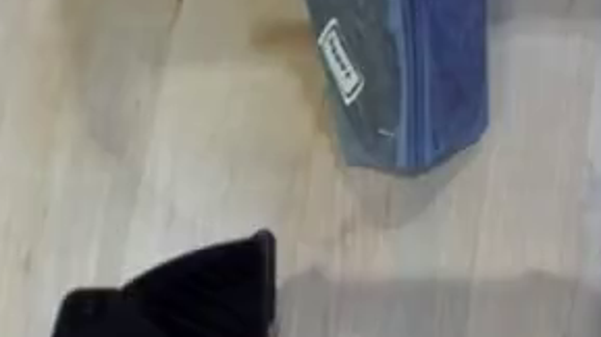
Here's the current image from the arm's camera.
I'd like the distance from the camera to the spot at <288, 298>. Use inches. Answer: 15.2
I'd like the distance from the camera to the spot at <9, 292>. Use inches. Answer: 16.1
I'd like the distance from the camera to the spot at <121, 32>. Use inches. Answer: 17.2
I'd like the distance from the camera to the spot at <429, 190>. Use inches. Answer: 15.4
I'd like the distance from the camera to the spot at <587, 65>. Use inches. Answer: 15.6
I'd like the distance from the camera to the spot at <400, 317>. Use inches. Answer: 14.9
